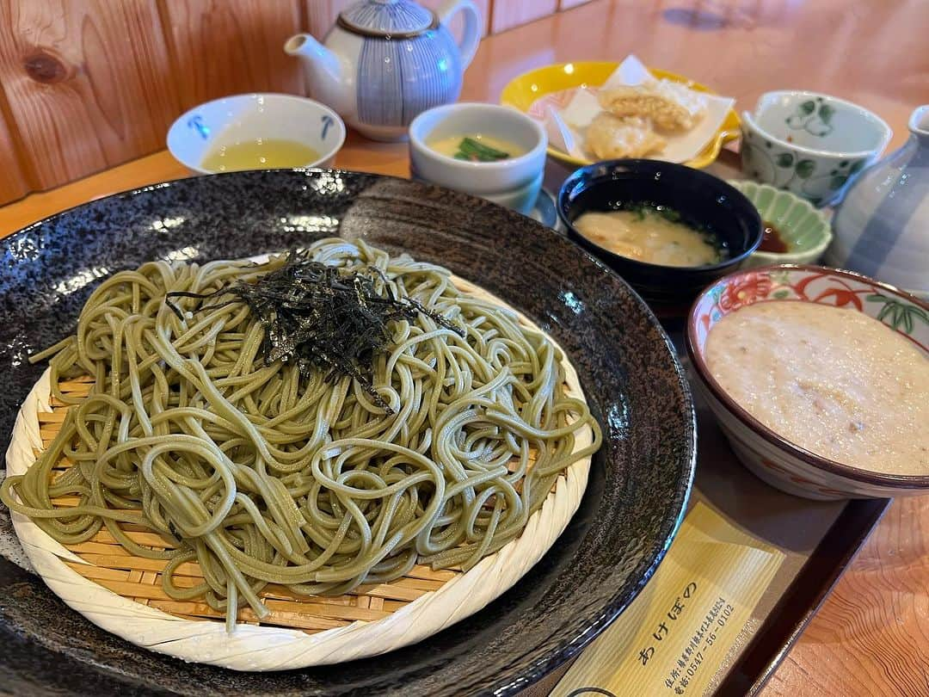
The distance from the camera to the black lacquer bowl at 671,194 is 46.4 cm.
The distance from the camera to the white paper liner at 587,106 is 57.4 cm.
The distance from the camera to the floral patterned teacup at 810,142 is 52.9 cm.
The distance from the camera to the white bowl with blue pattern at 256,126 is 50.0 cm.
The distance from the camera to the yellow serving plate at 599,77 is 61.3 cm.
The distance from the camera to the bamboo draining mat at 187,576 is 30.9 cm.
